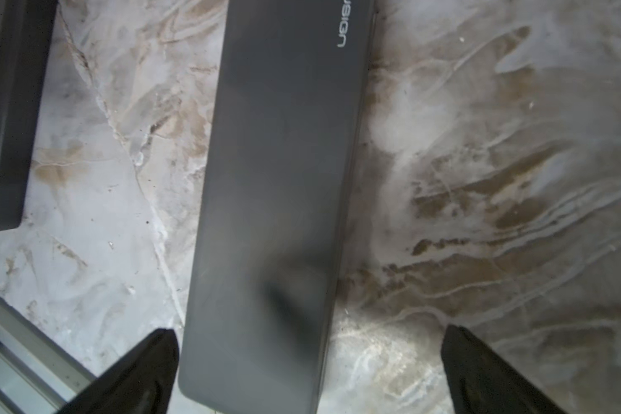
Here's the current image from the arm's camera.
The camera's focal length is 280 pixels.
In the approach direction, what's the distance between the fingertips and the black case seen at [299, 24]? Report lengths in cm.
7.7 cm
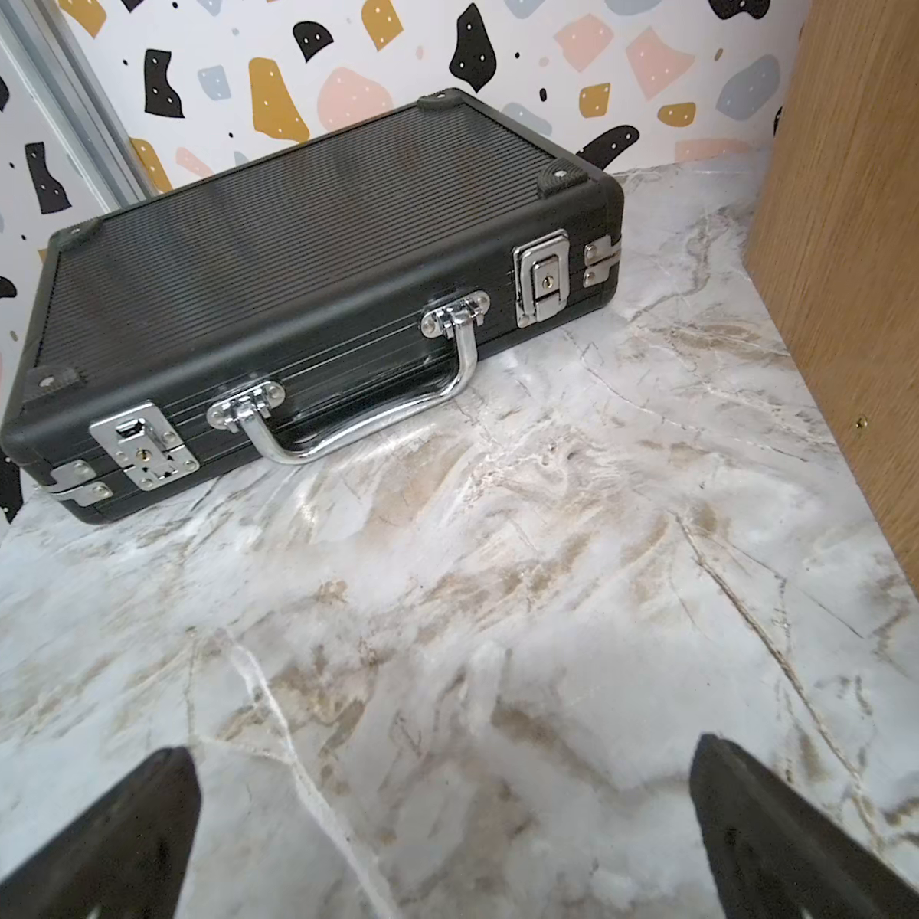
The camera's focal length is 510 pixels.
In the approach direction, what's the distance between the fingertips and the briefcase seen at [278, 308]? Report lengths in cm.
17.3 cm
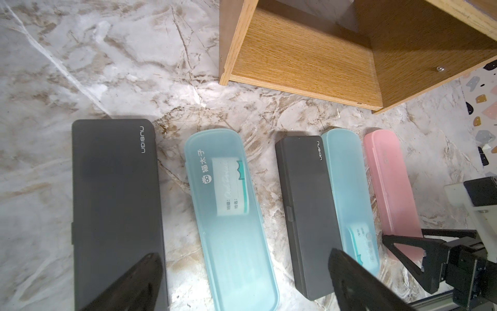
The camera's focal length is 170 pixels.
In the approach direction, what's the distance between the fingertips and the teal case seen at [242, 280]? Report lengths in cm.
5.6 cm
